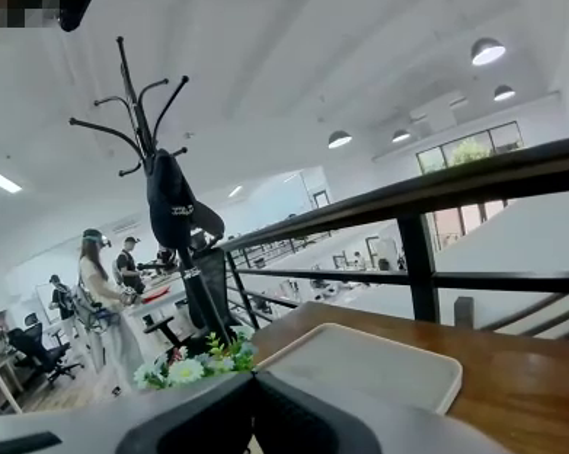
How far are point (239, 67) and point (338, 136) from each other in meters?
2.22

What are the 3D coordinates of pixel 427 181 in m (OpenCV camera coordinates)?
(0.290, -0.100, 0.423)

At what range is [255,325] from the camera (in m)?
1.66

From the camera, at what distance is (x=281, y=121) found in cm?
472.1

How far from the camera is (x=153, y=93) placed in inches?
109.68

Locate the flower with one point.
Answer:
(197, 364)

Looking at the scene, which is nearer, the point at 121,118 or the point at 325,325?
the point at 325,325

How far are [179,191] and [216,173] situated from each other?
3903mm

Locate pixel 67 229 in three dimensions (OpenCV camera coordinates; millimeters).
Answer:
(-3954, -135, 2948)

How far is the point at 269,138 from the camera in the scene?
15.281 ft

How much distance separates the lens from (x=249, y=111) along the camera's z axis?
4244 millimetres

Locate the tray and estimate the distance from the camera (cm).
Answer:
[364,358], 33.6 cm

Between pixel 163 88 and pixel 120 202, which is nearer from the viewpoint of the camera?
pixel 163 88

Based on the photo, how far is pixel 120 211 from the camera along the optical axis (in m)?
3.53

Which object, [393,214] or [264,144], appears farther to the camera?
[264,144]

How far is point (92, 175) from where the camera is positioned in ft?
10.20

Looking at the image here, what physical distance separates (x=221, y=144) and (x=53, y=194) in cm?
330.6

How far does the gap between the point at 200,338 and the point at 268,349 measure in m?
0.64

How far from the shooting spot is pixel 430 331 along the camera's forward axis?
36.3 cm
